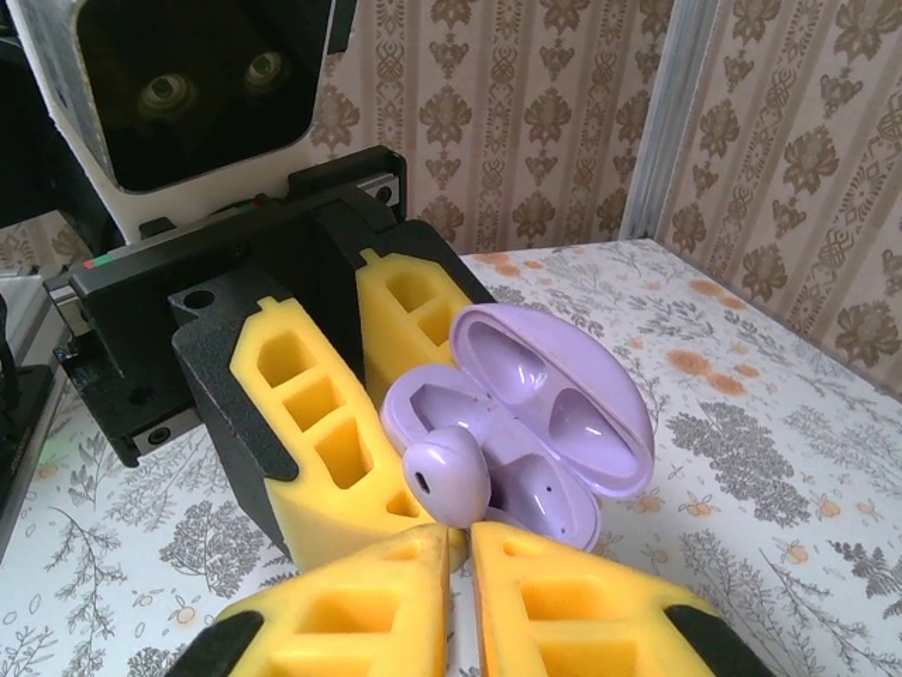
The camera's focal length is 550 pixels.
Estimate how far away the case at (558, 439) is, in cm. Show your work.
Actual size ~ 4.0 cm
Endpoints: (457, 368), (635, 494)
Apparent size = sqrt((635 - 457)**2 + (494 - 368)**2) = 218 px
Distance from the camera = focal length * actual size / apparent size = 550 * 4.0 / 218 = 10.1 cm
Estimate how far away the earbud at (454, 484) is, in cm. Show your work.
Actual size ~ 1.6 cm
Endpoints: (427, 435), (475, 521)
Apparent size = sqrt((475 - 427)**2 + (521 - 435)**2) = 98 px
Distance from the camera = focal length * actual size / apparent size = 550 * 1.6 / 98 = 9.0 cm
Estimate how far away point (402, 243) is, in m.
0.14
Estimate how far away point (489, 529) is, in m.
0.09
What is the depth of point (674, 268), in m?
0.72
